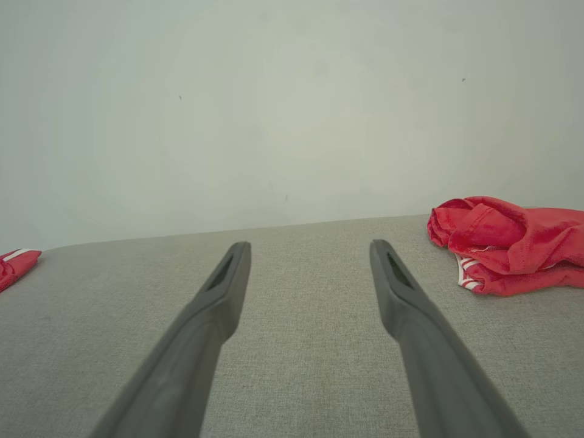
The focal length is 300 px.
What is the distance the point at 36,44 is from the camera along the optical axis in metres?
0.660

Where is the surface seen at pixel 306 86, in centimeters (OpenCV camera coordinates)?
(3.0, -26.5, 59.4)

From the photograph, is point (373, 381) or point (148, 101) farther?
point (148, 101)

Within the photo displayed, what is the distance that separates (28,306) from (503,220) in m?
0.602

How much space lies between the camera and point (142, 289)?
15.54 inches

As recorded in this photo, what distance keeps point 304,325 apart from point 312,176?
0.429 metres

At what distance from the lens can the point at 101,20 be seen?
61.8 centimetres

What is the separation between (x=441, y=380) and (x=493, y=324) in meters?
0.240

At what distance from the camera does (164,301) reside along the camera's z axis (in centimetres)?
36.0

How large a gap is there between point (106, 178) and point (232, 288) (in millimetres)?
805

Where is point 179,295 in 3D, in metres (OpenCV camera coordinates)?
(-0.132, 0.091, 0.365)

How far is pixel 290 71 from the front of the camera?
589 mm

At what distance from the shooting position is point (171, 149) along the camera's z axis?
0.698 metres

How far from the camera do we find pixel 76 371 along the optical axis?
28.9 cm

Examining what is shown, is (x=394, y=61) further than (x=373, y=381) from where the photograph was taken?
Yes

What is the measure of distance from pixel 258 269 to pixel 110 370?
17.9cm

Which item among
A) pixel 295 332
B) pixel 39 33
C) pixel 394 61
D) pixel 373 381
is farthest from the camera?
pixel 39 33

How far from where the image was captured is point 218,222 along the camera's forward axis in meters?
0.750

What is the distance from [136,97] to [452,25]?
651 mm

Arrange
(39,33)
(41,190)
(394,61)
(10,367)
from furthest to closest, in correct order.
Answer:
(41,190) > (39,33) > (394,61) > (10,367)

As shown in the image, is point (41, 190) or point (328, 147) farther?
point (41, 190)

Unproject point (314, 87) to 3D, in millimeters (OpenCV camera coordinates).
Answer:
(46, -262, 592)

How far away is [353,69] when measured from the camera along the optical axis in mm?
568
